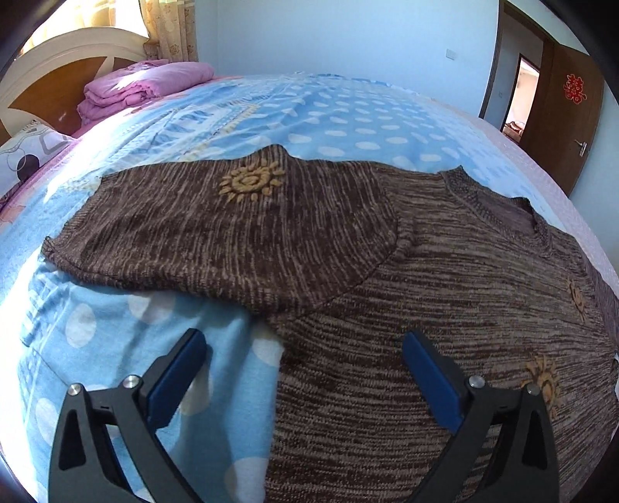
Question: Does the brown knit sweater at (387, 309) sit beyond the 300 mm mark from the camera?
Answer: no

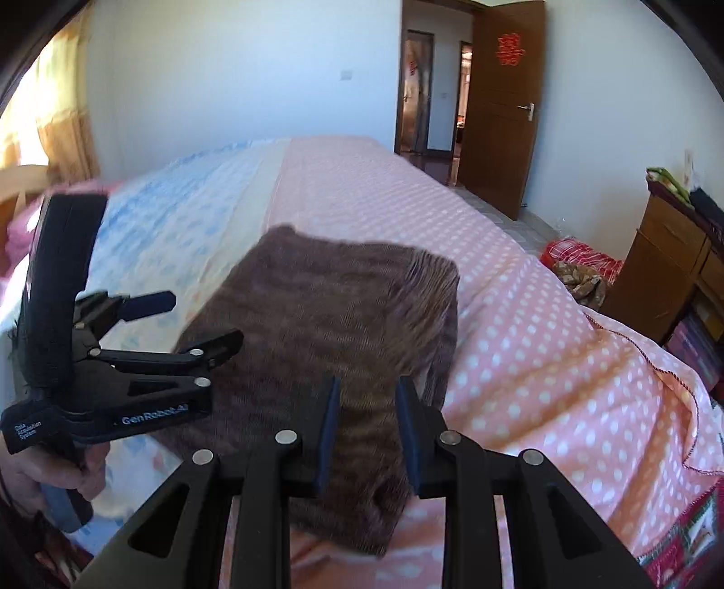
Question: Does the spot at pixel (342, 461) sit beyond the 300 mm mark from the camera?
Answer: no

